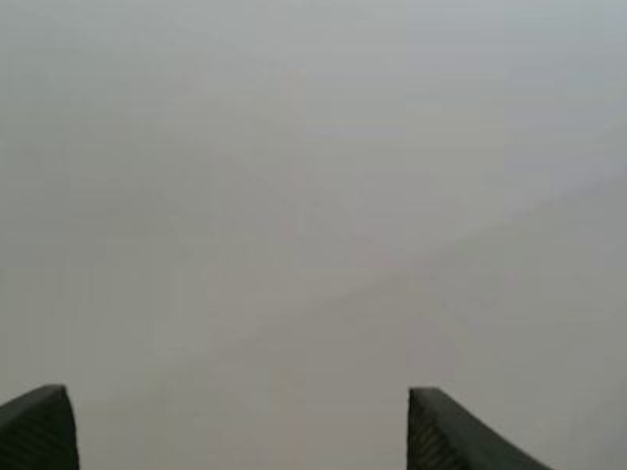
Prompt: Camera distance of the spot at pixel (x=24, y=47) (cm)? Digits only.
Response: 35.3

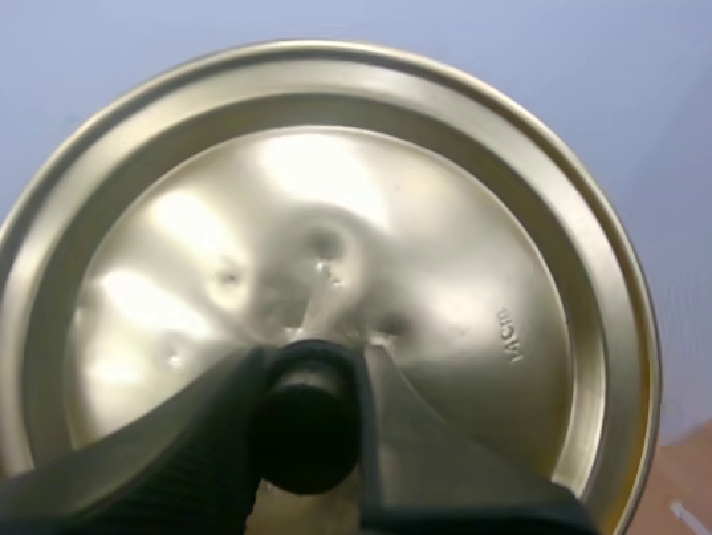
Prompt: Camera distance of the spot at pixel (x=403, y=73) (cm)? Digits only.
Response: 14.5

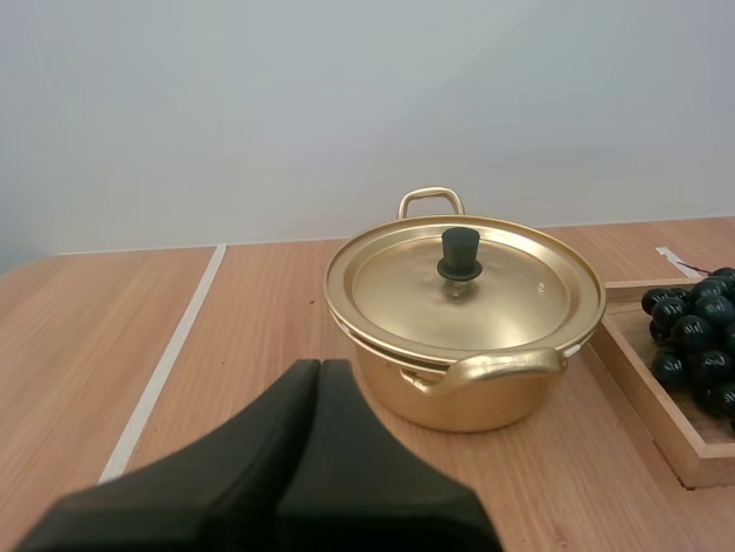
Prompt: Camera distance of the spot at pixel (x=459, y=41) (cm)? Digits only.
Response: 39.8

